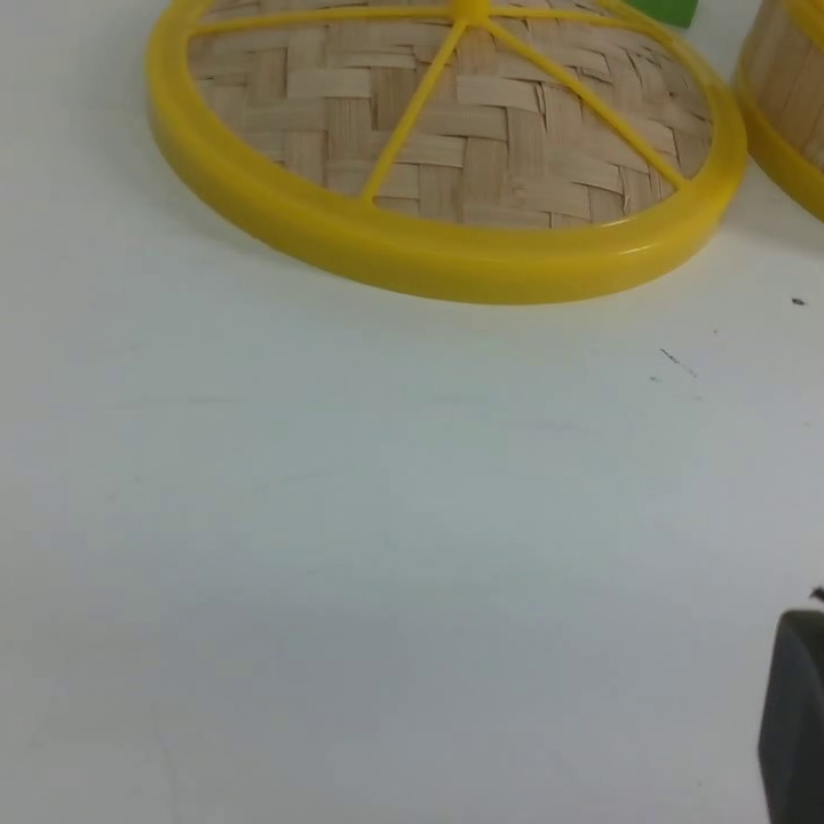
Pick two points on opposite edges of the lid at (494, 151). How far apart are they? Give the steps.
Actual size ≈ 20.6 cm
Edges: (165, 151), (743, 151)
Size in pixels = 743 - 165 = 578 px
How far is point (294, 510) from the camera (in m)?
0.25
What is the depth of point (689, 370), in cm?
31.3
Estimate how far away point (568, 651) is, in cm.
23.6
